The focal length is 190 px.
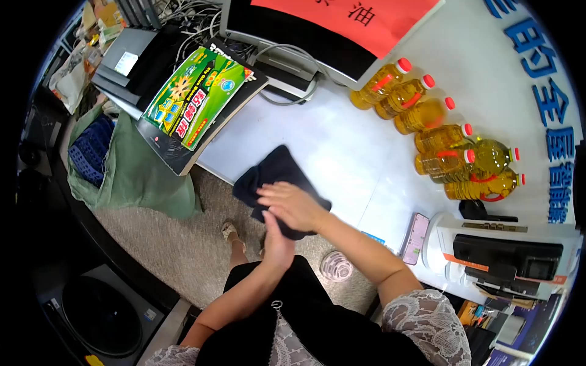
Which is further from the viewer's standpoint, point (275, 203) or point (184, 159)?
point (275, 203)

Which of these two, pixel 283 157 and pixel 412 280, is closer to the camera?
pixel 412 280

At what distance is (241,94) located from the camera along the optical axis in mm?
284

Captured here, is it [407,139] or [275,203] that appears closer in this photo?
[275,203]

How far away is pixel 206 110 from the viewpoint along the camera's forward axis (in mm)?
261

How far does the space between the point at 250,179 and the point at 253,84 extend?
19.3 centimetres

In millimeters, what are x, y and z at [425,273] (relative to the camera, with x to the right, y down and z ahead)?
(416, 291, 489)

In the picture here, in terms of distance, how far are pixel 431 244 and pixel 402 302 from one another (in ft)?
1.255

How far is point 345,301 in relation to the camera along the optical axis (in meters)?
1.232

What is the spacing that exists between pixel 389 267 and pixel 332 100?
1.418ft

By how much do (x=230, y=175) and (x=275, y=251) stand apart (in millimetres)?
189

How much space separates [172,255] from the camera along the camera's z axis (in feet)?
3.480

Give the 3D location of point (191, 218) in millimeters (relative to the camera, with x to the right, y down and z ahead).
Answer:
(-757, 209, 1105)

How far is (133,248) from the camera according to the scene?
0.992m

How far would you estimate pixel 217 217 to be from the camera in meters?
1.150

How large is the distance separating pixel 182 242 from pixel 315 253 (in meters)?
0.958

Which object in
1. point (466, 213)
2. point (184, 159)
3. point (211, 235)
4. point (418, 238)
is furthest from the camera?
point (211, 235)

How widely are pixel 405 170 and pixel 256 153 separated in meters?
0.425

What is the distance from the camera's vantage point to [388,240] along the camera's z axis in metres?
0.480

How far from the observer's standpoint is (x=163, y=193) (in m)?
0.686

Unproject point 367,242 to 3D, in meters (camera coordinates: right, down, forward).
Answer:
(0.126, 0.106, 0.341)

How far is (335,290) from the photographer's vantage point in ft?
4.198

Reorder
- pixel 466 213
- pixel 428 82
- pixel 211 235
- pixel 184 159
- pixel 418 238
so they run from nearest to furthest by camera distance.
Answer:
1. pixel 184 159
2. pixel 428 82
3. pixel 418 238
4. pixel 466 213
5. pixel 211 235
